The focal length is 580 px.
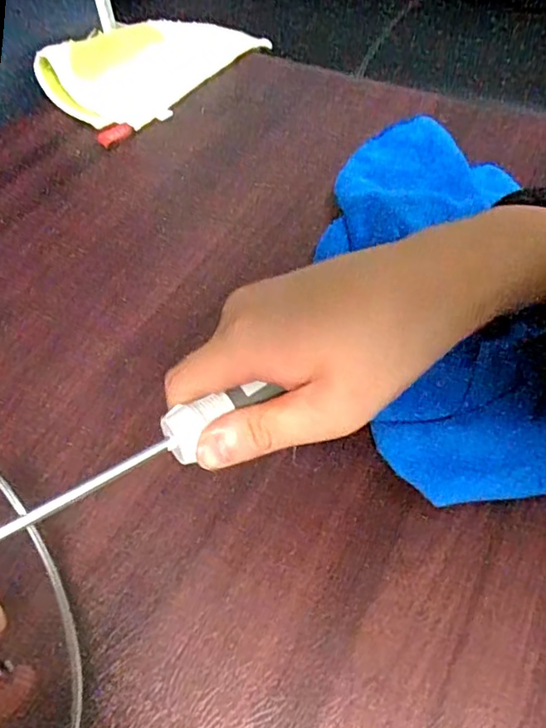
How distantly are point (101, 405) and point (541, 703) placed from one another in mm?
271

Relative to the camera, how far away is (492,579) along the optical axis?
28.3cm

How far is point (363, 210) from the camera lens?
1.360 feet

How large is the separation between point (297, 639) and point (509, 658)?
95mm

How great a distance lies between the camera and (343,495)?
1.013ft

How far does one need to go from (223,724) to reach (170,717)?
0.02m

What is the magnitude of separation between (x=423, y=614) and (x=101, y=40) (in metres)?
0.64

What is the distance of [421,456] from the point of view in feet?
0.98

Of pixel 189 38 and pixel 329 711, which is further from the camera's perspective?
pixel 189 38

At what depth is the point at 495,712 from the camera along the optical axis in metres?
0.25

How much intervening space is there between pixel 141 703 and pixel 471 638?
0.15 meters

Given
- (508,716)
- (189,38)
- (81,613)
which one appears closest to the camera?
(508,716)

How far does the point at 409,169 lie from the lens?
434mm

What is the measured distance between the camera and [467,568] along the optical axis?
0.937 ft

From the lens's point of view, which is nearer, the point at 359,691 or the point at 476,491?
the point at 359,691

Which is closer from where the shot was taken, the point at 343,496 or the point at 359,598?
the point at 359,598

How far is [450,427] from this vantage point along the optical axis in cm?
29.7

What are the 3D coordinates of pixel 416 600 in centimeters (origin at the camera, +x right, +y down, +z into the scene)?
(6.8, 11.3, 27.7)

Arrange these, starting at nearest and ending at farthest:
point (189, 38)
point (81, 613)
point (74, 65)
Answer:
point (81, 613)
point (74, 65)
point (189, 38)

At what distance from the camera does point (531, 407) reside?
0.962 ft

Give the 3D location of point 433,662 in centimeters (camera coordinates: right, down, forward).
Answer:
(7.2, 13.4, 26.1)

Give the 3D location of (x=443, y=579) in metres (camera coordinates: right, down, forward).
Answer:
(0.083, 0.104, 0.283)

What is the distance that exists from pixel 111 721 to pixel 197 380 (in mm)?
156
